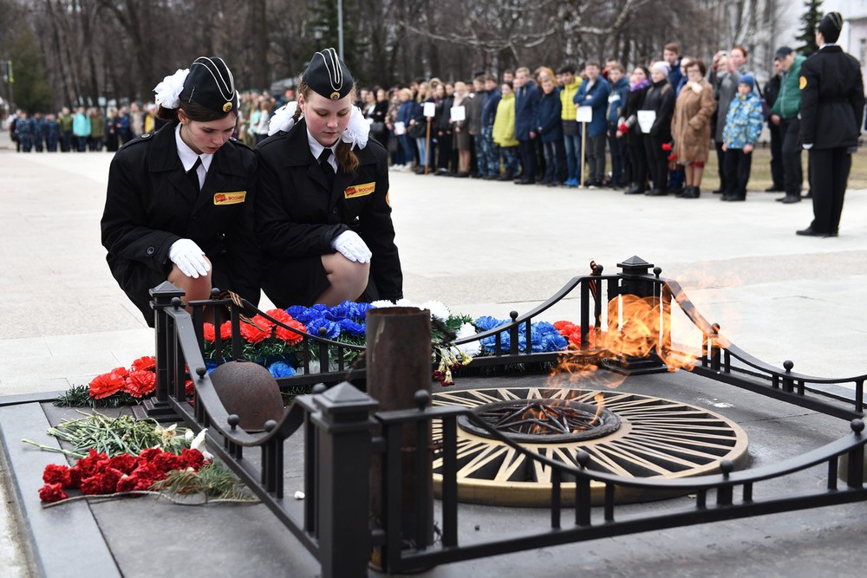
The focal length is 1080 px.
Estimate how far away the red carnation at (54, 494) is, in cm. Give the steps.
Opposite edges: (38, 493), (67, 493)
True size ≈ 9.7 cm
Size in the image = 67 - 38 = 29 px
Depth = focal length × true size / size in the image = 1080 × 9.7 / 29 = 361.2 cm
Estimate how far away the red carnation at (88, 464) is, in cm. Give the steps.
Opposite edges: (76, 477), (106, 454)
True size ≈ 13.0 cm
Size in the image = √((106 - 76)² + (477 - 454)²) = 38 px
Depth = focal length × true size / size in the image = 1080 × 13.0 / 38 = 369.5 cm
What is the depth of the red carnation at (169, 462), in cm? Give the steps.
Opposite edges: (146, 462), (187, 462)
True size ≈ 14.6 cm
Size in the image = 187 - 146 = 41 px
Depth = focal length × true size / size in the image = 1080 × 14.6 / 41 = 384.6 cm
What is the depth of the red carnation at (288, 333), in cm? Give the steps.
Opposite edges: (271, 316), (302, 339)
True size ≈ 18.3 cm
Size in the image = √((302 - 271)² + (339 - 316)²) = 39 px
Depth = focal length × true size / size in the image = 1080 × 18.3 / 39 = 506.8 cm
